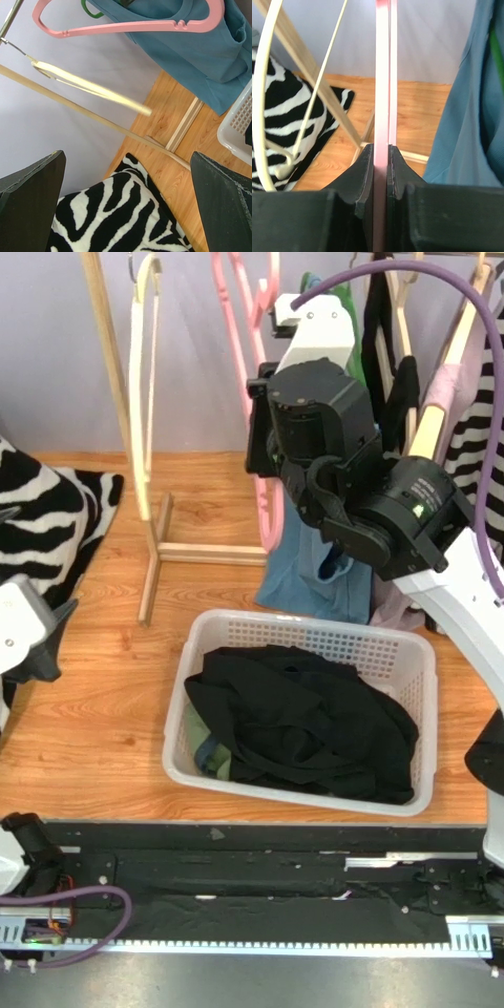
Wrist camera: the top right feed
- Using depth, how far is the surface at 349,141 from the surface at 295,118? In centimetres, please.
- About 17.1 cm
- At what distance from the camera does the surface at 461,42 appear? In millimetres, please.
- About 557 mm
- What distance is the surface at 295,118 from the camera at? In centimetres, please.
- About 58.9 cm
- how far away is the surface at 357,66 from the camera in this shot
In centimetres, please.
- About 74.6 cm
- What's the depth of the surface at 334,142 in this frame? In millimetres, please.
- About 683 mm
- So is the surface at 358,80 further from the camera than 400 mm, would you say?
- Yes
